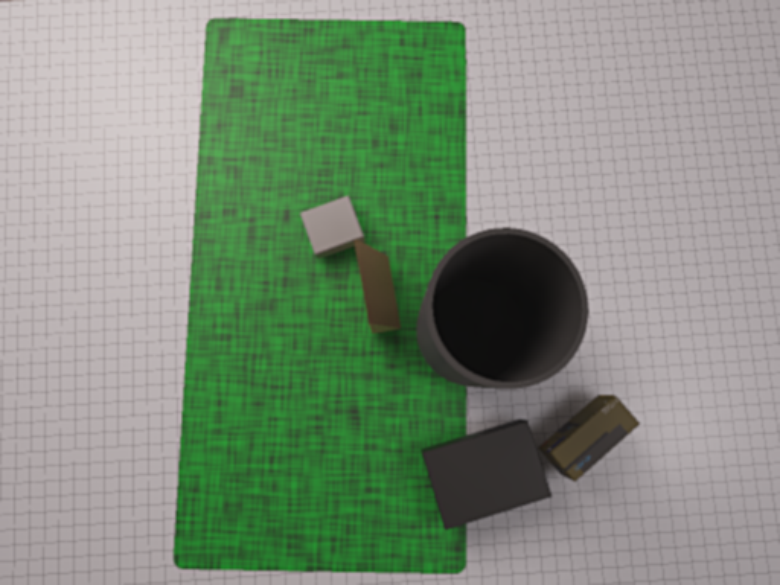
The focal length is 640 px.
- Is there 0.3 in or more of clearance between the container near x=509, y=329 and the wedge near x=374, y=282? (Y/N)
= Y
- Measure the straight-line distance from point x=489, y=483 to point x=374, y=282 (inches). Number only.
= 7.1
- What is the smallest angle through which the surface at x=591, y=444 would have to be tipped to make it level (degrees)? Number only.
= 0
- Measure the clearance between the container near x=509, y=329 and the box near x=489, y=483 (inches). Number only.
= 1.3
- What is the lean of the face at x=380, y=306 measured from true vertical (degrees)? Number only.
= 16
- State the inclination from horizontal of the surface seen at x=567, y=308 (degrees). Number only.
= 90
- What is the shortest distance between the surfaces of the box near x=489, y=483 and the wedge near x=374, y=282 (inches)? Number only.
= 4.0
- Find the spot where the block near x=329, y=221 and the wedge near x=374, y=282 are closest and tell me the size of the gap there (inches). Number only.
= 0.6
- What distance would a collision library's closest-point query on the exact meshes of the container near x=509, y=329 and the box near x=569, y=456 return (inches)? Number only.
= 2.4
